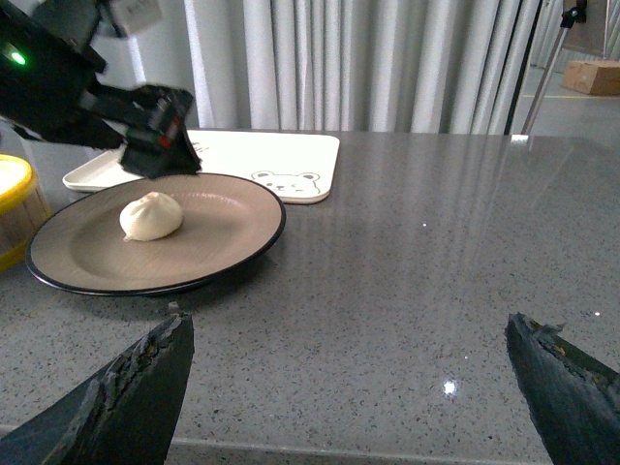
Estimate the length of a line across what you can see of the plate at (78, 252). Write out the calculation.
Real span ≈ 21.3 cm
Edge pixels: (28, 250), (284, 221)
Apparent span = sqrt((284 - 28)^2 + (250 - 221)^2) = 258 px
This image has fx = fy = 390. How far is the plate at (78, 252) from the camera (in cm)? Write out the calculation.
Distance = focal length * real span / apparent span = 390 * 21.3 / 258 = 32.2 cm
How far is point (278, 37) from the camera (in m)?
0.70
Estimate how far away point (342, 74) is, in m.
0.72
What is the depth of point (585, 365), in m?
0.08
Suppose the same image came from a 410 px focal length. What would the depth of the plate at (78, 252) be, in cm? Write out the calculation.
Distance = focal length * real span / apparent span = 410 * 21.3 / 258 = 33.8 cm
